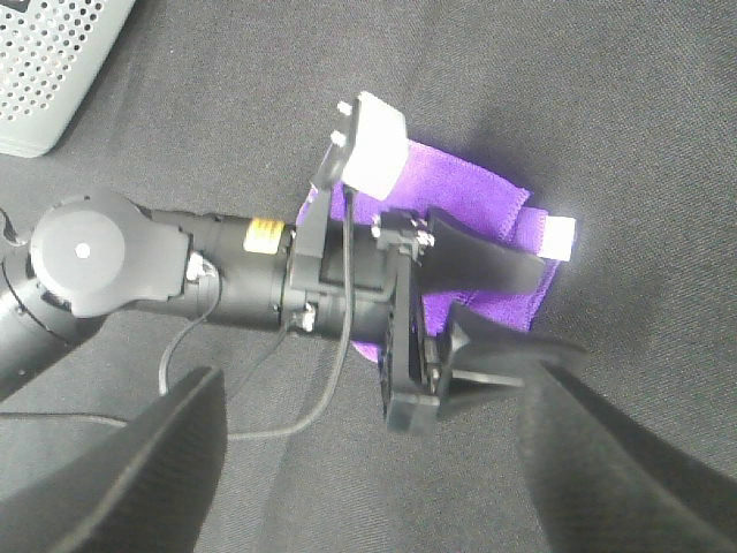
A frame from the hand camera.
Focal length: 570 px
Of the spot at pixel (464,431) and the spot at pixel (247,181), which has the smaller depth? Tell me briefly.
The spot at pixel (464,431), I think.
Of the spot at pixel (480,176) and the spot at pixel (187,484), which has the smaller depth? Tell me briefly.
The spot at pixel (187,484), I think.
Of the spot at pixel (164,161) and the spot at pixel (620,396), which has the smaller depth? Tell me briefly.
The spot at pixel (620,396), I think.
How far off is the spot at pixel (320,38) from whoever took this picture? Give it in millimetres. Tell me briefly.
Looks like 424 millimeters.
